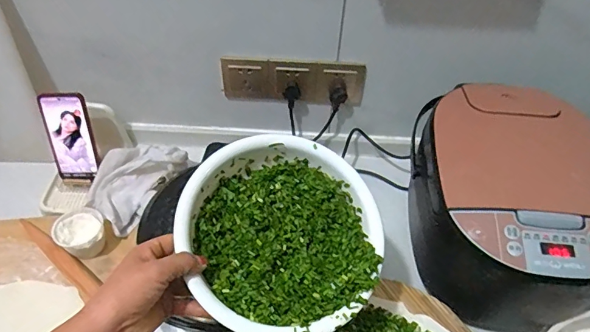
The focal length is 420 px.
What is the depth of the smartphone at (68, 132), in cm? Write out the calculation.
Edge pixels: (56, 92), (82, 181)
True span across the view: about 16.5 cm
Apparent span = sqrt((82 - 56)^2 + (181 - 92)^2) = 93 px
Distance from the camera = focal length * true span / apparent span = 420 * 16.5 / 93 = 74.5 cm
